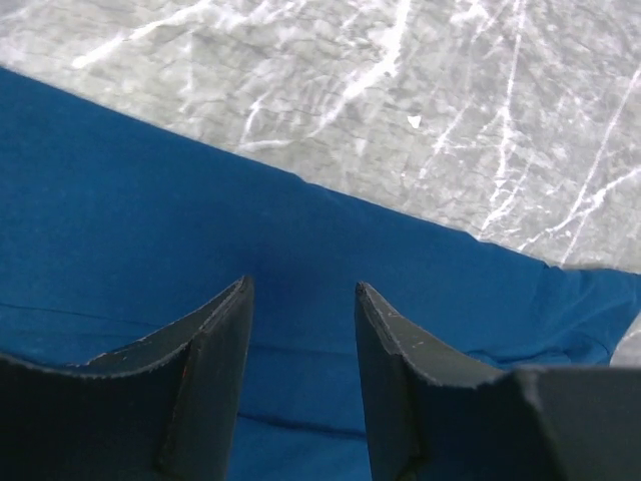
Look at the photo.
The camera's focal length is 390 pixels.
how far left or right do the fingers have to go to be in line with the blue cloth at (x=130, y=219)
Answer:
Probably 88 mm to the left.
How far is the blue cloth beyond where the jaws currently end, along the gripper axis?
Answer:
Estimated 49 mm.
